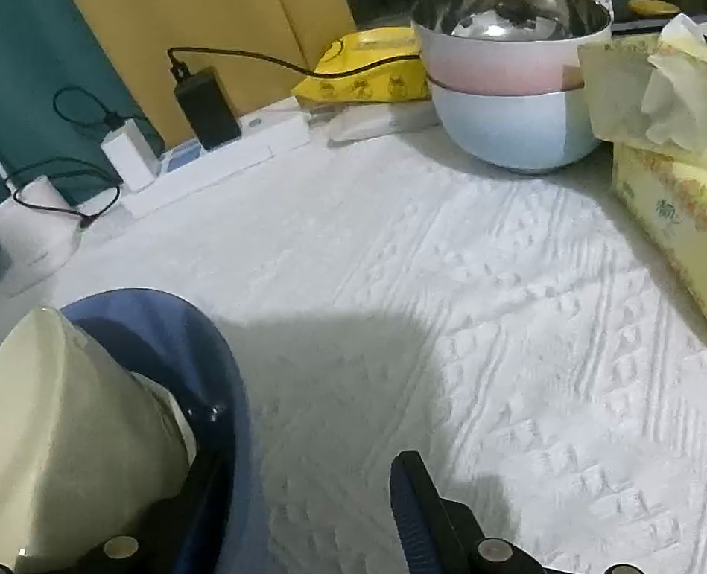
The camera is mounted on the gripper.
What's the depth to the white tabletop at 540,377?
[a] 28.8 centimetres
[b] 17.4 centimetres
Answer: b
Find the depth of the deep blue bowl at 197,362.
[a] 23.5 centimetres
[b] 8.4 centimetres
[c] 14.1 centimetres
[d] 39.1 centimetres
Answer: c
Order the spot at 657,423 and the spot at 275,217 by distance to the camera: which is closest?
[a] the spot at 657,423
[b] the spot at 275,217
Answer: a
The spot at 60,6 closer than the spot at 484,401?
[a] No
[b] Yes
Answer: a
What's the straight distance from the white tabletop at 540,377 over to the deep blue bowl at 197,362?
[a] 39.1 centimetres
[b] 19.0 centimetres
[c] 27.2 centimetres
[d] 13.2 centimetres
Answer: d
